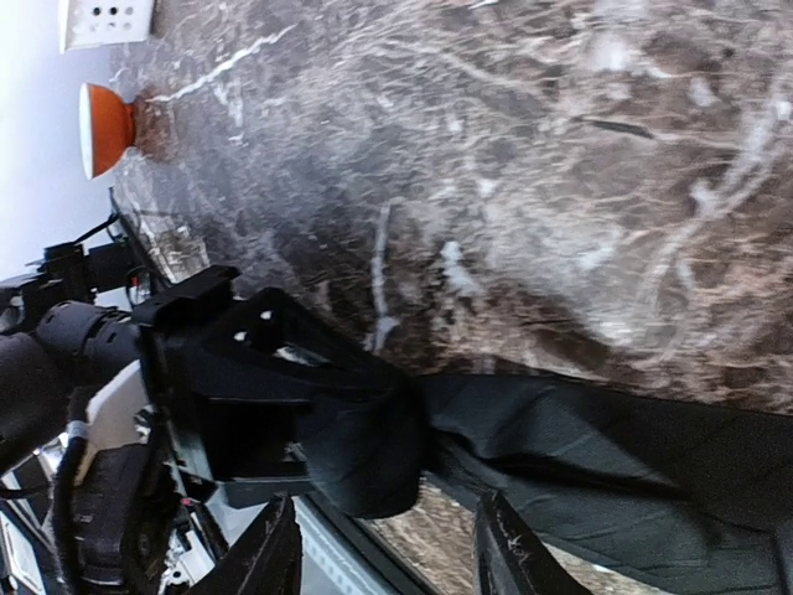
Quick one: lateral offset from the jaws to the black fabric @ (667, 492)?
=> 3.0 in to the right
